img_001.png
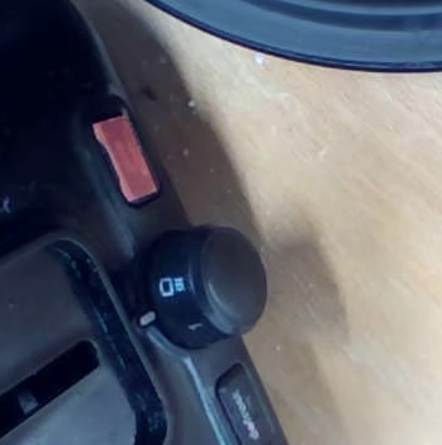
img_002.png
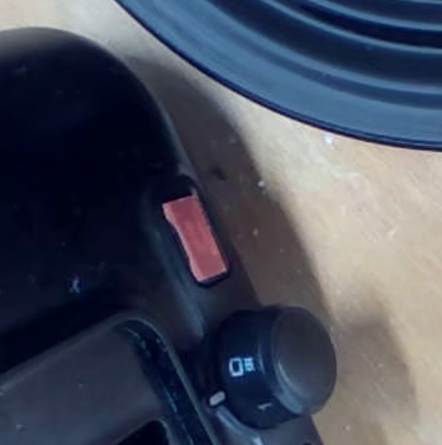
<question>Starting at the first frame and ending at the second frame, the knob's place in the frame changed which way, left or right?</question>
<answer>Right.</answer>
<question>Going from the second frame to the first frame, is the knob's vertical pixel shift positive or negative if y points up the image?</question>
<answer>Positive.</answer>
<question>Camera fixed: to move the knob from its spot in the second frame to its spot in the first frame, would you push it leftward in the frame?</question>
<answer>Yes.</answer>
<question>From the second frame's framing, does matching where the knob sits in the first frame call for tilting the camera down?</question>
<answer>Yes.</answer>
